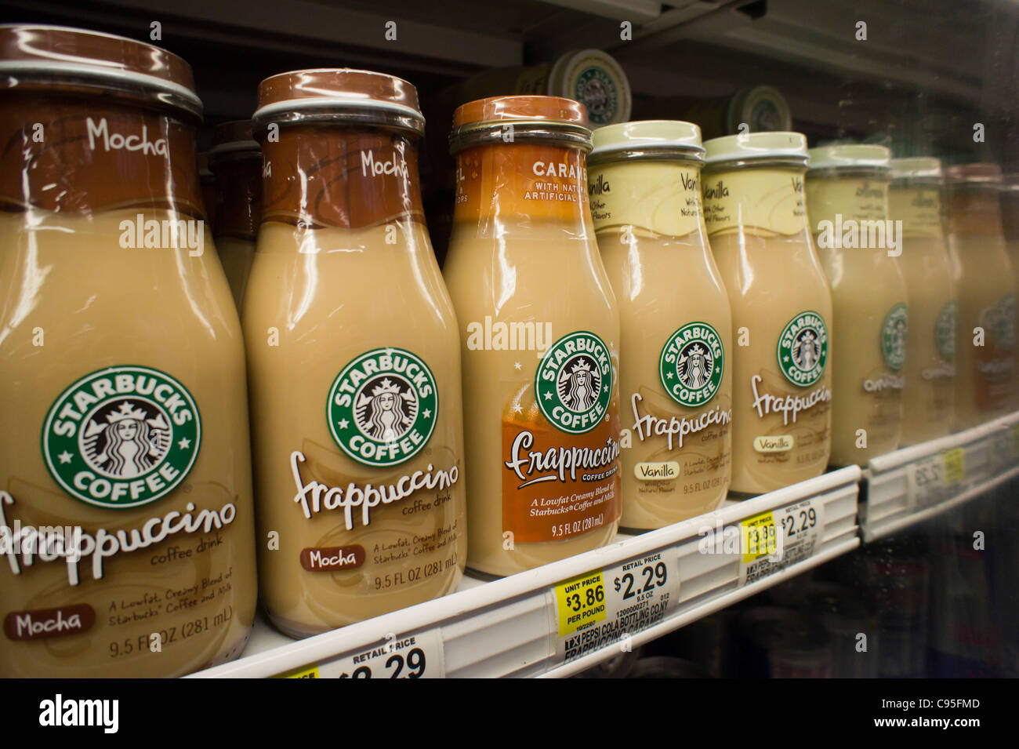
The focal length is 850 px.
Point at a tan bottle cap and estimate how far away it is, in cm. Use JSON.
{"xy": [337, 99], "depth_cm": 24.1}
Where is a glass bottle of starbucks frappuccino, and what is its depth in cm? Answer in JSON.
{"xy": [349, 359], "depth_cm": 24.0}
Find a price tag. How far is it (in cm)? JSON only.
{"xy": [386, 660], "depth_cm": 23.9}
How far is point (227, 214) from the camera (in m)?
0.30
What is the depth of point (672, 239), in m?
0.33
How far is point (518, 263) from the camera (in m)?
0.28
